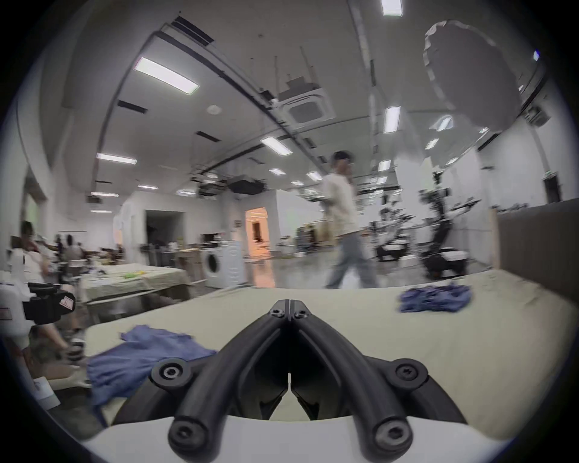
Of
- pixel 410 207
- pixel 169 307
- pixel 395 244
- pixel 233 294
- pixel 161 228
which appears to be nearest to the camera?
pixel 169 307

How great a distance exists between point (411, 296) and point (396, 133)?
6.850 m

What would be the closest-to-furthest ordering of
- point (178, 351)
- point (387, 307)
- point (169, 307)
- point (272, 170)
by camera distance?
1. point (178, 351)
2. point (387, 307)
3. point (169, 307)
4. point (272, 170)

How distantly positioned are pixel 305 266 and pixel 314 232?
271.3 centimetres

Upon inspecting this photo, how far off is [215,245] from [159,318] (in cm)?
230.6

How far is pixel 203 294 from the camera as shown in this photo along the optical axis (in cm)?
248.6

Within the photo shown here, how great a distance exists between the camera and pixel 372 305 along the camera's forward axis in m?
0.683

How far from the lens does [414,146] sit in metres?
4.628

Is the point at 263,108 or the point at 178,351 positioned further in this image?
the point at 263,108

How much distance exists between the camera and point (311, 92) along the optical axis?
7.996 ft

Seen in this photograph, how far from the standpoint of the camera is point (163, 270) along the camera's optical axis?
1.553m

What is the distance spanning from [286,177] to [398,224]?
5.566m

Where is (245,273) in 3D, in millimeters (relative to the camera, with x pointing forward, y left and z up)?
(3225, 858, -805)

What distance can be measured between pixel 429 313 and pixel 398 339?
0.214m

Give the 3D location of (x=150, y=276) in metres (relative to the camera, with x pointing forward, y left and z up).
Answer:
(1.273, 1.338, -0.430)

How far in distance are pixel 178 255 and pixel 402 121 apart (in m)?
8.288

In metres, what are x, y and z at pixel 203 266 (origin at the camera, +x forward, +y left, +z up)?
(2.981, 1.633, -0.648)

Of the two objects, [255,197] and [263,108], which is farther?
[255,197]

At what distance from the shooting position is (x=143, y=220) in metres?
4.996

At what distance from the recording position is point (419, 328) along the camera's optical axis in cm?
40.2

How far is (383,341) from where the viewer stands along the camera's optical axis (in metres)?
0.400

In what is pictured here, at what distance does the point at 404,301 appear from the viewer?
0.592 metres

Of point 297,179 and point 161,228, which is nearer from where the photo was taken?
point 161,228
